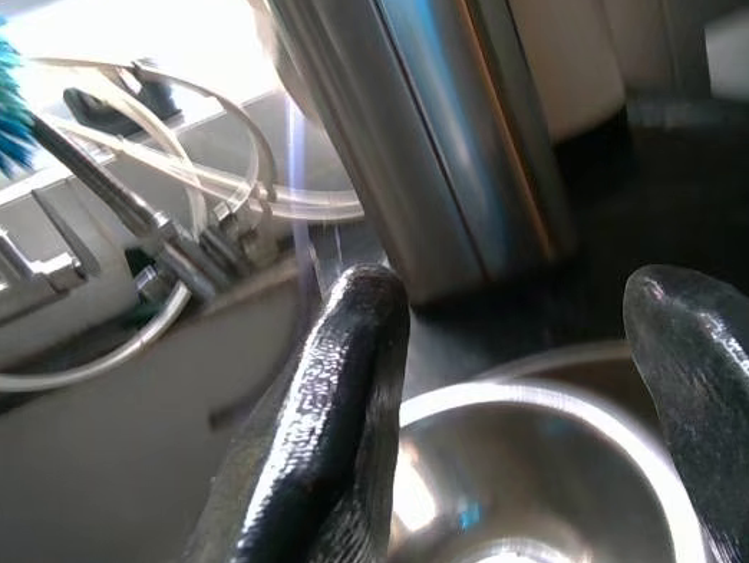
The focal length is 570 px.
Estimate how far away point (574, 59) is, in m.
0.410
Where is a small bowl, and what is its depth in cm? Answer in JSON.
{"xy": [528, 490], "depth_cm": 18.0}
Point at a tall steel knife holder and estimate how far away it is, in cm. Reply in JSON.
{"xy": [429, 102], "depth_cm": 28.3}
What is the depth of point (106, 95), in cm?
46.5
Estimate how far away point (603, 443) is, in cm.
15.9
